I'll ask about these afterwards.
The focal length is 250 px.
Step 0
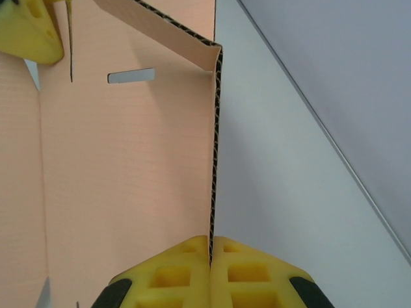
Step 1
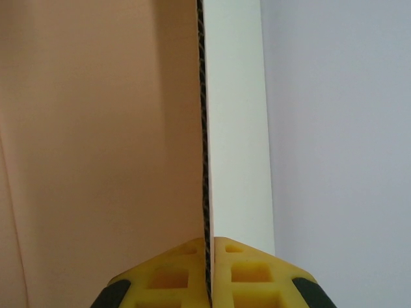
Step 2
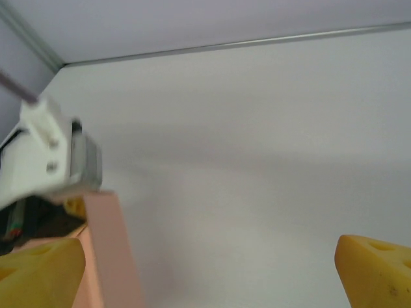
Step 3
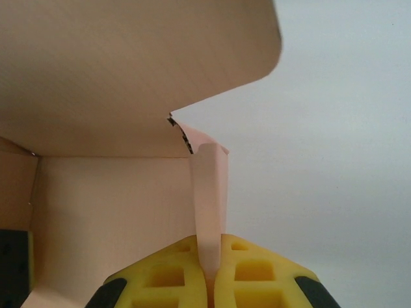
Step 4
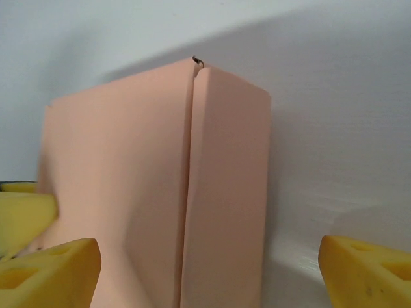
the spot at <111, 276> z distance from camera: 4.1 inches.
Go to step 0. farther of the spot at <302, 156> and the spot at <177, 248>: The spot at <302, 156>.
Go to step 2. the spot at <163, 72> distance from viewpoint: 22.7 inches.
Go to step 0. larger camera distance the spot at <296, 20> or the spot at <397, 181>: The spot at <296, 20>.
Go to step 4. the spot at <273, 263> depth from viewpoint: 4.2 inches.
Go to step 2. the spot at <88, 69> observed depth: 27.3 inches.
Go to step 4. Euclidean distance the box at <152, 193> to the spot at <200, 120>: 1.2 inches.
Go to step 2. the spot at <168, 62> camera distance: 23.3 inches.
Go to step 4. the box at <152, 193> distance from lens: 3.5 inches.
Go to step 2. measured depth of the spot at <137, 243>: 13.9 inches.
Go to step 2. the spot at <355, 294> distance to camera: 3.3 inches.
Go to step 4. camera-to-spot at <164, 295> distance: 3.2 inches.
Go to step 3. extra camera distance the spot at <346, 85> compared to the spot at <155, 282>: 7.0 inches.
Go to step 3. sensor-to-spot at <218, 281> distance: 2.5 inches.
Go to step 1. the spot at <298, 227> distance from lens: 17.9 inches.
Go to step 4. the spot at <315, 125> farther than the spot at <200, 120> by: 0.9 inches.
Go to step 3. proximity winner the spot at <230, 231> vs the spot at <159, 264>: The spot at <159, 264>.
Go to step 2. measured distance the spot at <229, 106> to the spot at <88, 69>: 18.2 inches.
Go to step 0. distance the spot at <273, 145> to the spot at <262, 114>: 2.5 inches.
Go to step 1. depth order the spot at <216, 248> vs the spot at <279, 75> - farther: The spot at <279, 75>.
